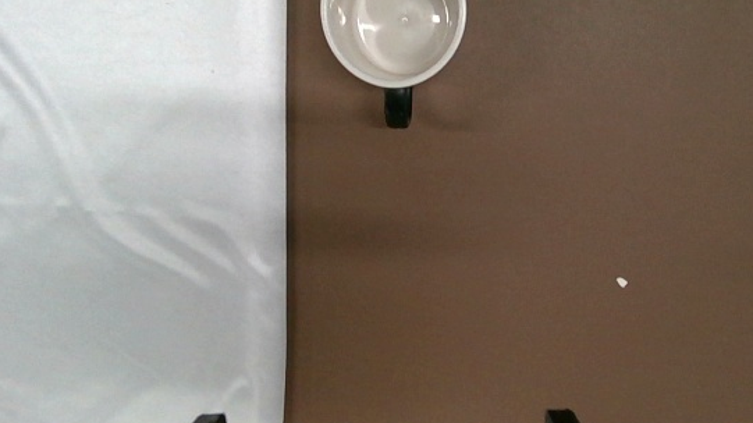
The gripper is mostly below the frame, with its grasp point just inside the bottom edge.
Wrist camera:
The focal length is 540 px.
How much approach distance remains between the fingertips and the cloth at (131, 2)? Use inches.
11.7 in
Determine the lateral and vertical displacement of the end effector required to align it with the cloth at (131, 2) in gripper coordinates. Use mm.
223 mm left; 206 mm up
